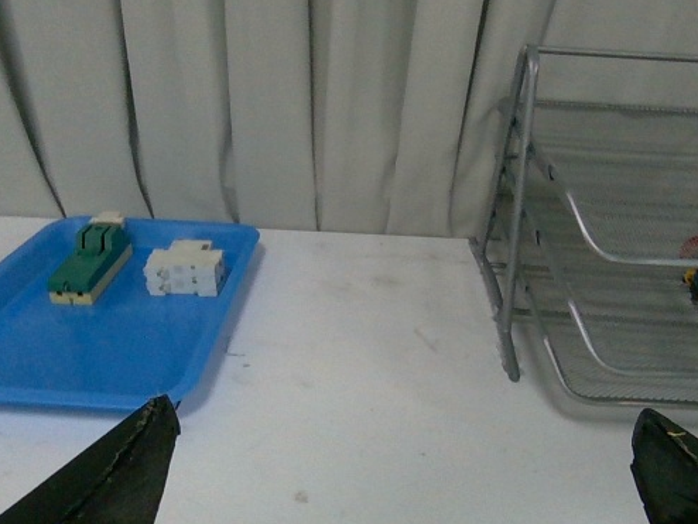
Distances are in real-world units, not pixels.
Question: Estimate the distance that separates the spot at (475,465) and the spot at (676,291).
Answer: About 374 millimeters apart.

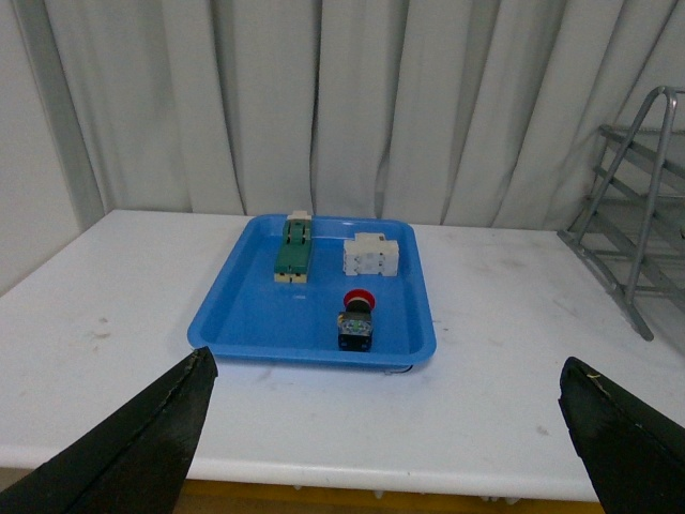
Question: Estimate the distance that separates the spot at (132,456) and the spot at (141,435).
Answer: About 3 millimeters apart.

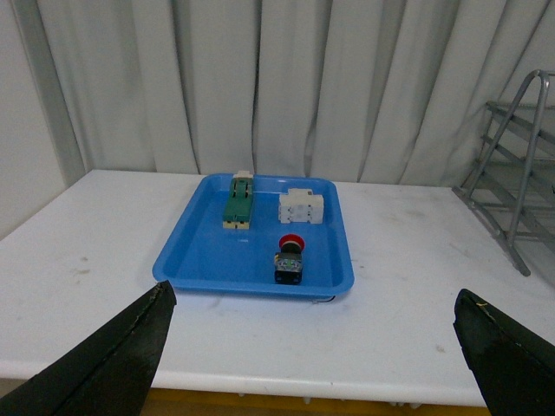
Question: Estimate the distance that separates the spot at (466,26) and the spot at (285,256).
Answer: About 471 millimeters apart.

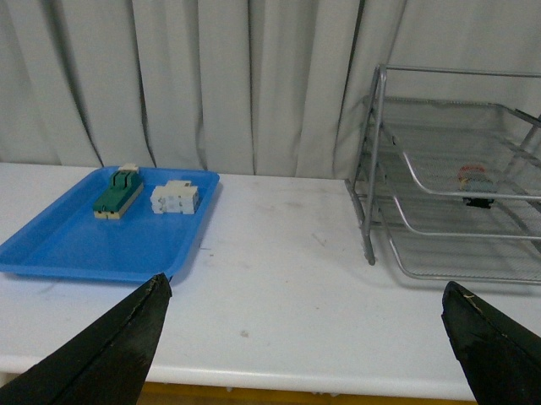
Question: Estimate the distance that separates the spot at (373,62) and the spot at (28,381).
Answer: About 656 millimeters apart.

